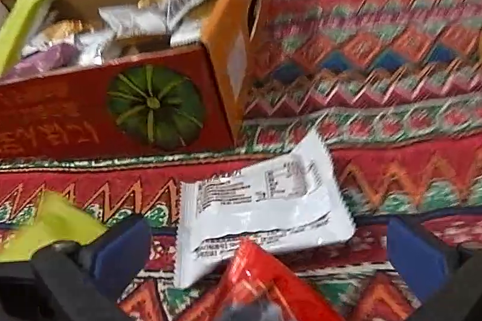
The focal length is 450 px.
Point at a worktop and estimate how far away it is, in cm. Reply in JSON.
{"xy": [421, 66], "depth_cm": 28.0}
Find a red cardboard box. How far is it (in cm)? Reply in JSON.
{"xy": [59, 114], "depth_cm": 24.5}
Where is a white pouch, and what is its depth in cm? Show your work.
Position in the image: (264, 211)
Edge pixels: (176, 240), (337, 183)
Span in the image = √((337 - 176)² + (240 - 183)²) = 171 px
Actual span ≈ 7.7 cm
Depth = focal length × actual span / span in the image = 450 × 7.7 / 171 = 20.3 cm
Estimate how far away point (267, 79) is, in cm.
30.4
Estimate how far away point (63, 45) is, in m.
0.350
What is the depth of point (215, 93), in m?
0.227
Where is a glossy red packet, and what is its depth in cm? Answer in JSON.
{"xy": [276, 295], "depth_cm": 13.7}
